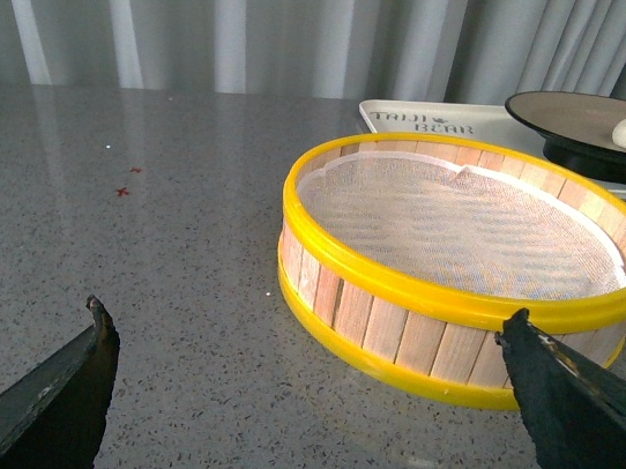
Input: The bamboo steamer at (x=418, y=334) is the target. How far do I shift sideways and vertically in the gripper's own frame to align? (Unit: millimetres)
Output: Shift 66 millimetres right and 84 millimetres down.
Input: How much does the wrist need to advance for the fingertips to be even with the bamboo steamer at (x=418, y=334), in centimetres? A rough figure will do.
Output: Looks like 9 centimetres.
